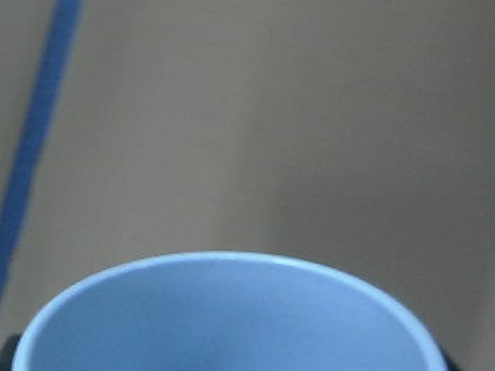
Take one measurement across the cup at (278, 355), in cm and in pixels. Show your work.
True span ≈ 7.8 cm
Edges: (16, 355), (440, 355)
Apparent span = 440 - 16 = 424 px
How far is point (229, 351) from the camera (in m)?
0.15
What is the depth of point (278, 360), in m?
0.15
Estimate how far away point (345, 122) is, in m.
0.25
